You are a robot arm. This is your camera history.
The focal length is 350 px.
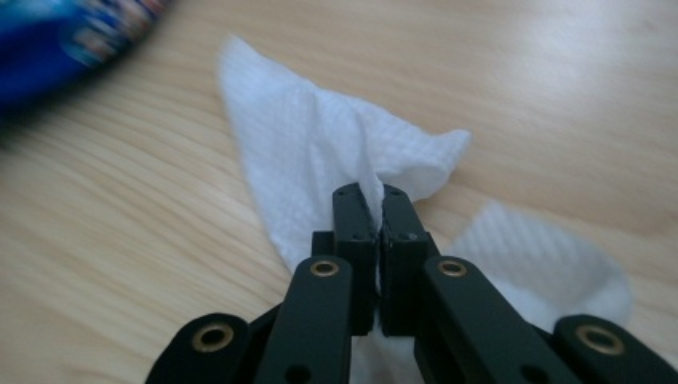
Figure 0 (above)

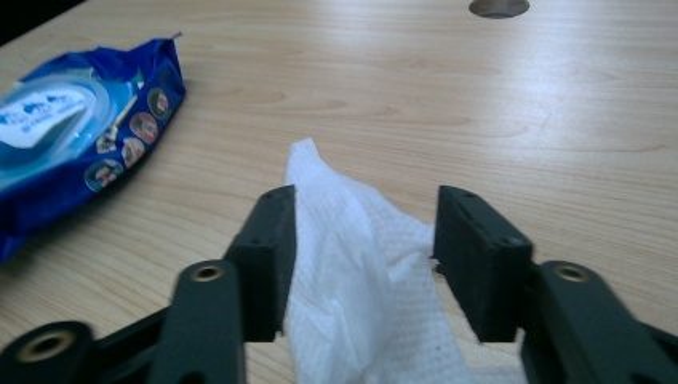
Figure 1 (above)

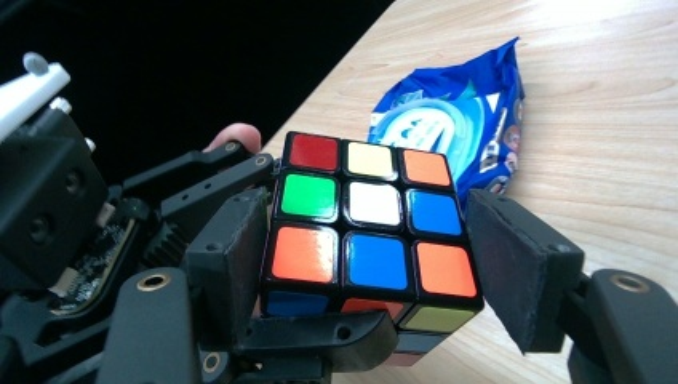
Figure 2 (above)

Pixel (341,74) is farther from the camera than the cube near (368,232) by 43.6 cm.
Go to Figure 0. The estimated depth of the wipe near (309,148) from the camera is 11.8 cm.
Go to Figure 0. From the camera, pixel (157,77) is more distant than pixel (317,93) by 4.0 cm.
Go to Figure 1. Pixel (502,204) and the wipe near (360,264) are 8.0 cm apart.
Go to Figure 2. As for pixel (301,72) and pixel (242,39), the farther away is pixel (301,72).
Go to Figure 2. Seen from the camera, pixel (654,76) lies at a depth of 22.3 cm.
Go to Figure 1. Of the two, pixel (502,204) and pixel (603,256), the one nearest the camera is pixel (603,256).
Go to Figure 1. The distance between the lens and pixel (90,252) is 19.4 cm.
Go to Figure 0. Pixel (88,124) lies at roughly 15.9 cm from the camera.
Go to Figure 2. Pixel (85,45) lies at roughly 75.0 cm from the camera.
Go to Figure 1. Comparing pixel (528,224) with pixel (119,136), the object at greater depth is pixel (119,136).
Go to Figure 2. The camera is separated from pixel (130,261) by 12.2 cm.
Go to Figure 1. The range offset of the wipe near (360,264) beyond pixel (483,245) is 8.2 cm.
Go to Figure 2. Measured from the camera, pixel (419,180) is 10.5 cm away.
